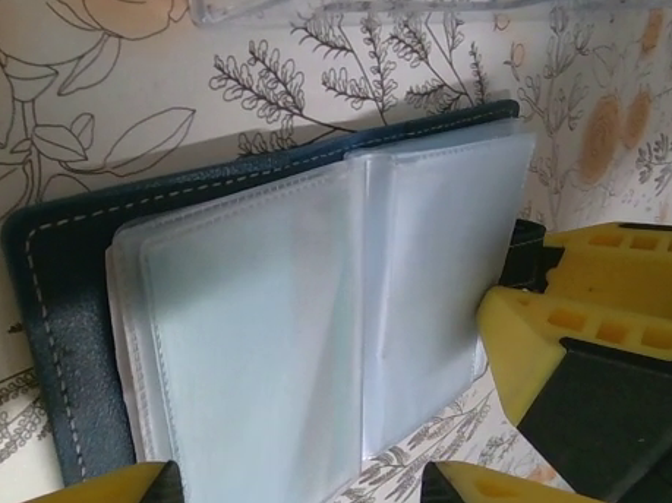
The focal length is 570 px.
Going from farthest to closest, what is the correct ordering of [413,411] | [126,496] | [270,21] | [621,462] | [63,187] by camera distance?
[413,411], [621,462], [270,21], [63,187], [126,496]

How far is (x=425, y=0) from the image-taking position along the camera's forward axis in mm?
148

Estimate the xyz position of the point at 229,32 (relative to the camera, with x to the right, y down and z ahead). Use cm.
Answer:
(-2.1, -4.2, 11.0)

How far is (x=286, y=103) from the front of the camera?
4.90 inches

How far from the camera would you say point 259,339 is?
121 mm

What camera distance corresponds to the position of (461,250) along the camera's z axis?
17.0cm

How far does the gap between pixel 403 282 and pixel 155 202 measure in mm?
75

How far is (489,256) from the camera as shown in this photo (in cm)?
18.2

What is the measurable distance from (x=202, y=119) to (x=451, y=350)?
4.52 inches

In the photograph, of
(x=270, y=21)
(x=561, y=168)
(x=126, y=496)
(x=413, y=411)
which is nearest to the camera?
(x=126, y=496)

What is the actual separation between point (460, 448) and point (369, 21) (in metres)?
0.18

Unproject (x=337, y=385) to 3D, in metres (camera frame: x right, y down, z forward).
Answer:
(0.000, 0.035, 0.147)

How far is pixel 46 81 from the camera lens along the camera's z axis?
3.45 inches

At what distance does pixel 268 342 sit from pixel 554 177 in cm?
15.8

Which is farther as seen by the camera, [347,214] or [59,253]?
[347,214]

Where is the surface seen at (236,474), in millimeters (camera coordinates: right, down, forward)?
(-23, 51, 127)

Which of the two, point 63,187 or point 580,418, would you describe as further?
point 580,418

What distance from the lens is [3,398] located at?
3.73 inches

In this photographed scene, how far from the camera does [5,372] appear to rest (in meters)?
0.09

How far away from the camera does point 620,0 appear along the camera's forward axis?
0.23 metres

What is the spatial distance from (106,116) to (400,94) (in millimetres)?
81

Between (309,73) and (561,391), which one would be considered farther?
(561,391)

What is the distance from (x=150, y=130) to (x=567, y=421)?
0.14m
